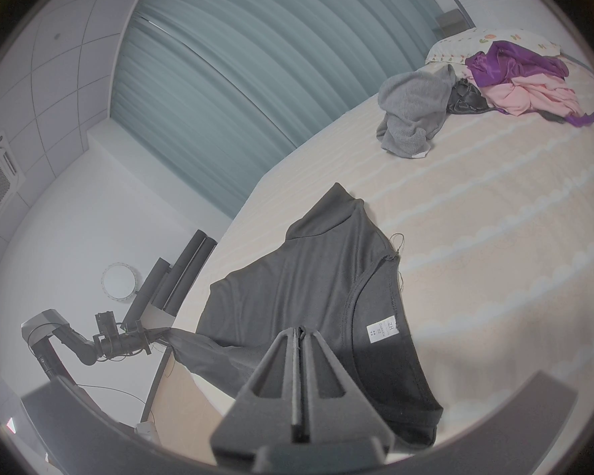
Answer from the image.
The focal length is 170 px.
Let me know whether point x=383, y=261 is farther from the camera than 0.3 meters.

No.

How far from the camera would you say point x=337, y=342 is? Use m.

0.174 meters.

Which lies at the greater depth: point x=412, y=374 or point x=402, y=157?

The farther one is point x=402, y=157.

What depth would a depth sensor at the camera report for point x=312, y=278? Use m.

Approximately 0.273 meters.

